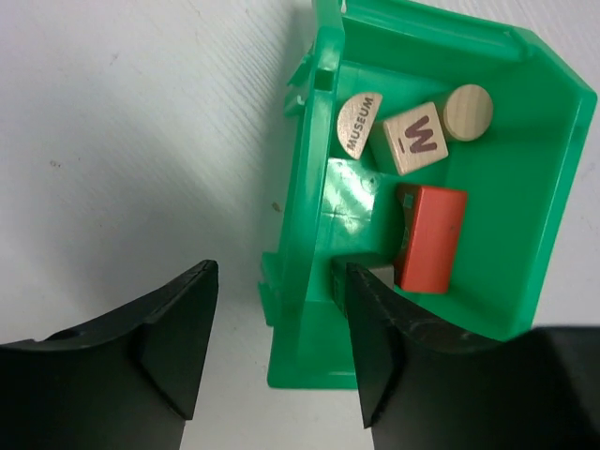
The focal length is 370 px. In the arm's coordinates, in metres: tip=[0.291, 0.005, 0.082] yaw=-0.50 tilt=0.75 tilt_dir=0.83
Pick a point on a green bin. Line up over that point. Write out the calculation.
Green bin: at (305, 281)
Spot straight below the gripper: (279, 269)
Offset right in the image ≈ 0.008 m
Offset up in the image ≈ -0.002 m
Image right, in the arm's axes = (cos(yaw), sin(yaw)) = (cos(-0.50), sin(-0.50)) = (0.878, -0.479)
Image up, in the arm's axes = (-sin(yaw), cos(yaw)) = (0.479, 0.878)
Move = offset right * image right + offset up * image up = 0.008 * (0.878, -0.479) + (-0.002) * (0.479, 0.878) = (0.006, -0.006) m
Goal = tip + move = (0.291, 0.005) + (0.006, -0.006) = (0.297, -0.001) m
Distance to move = sqrt(0.006^2 + (-0.006)^2) = 0.008 m
Lined up before the move (within 0.02 m)? 0.008 < 0.02, so yes
